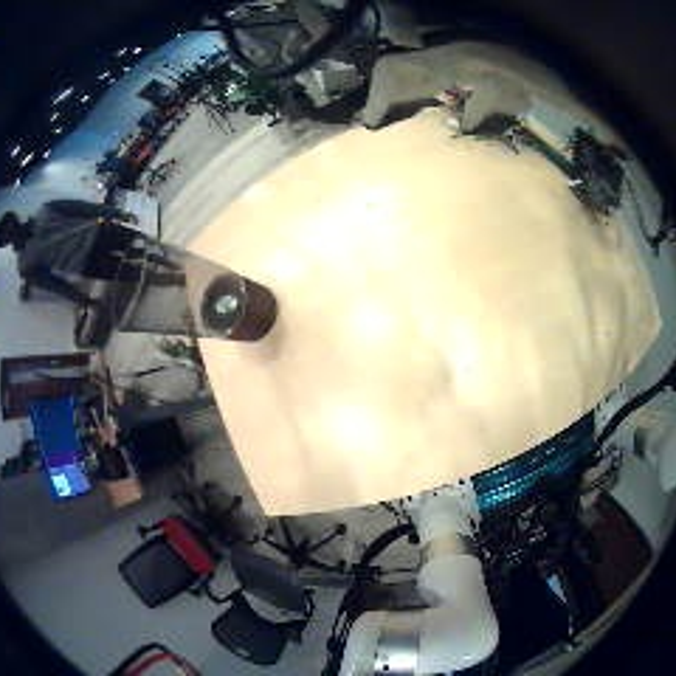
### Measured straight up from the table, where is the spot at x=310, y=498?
About 0 mm

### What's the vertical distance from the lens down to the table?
About 343 mm

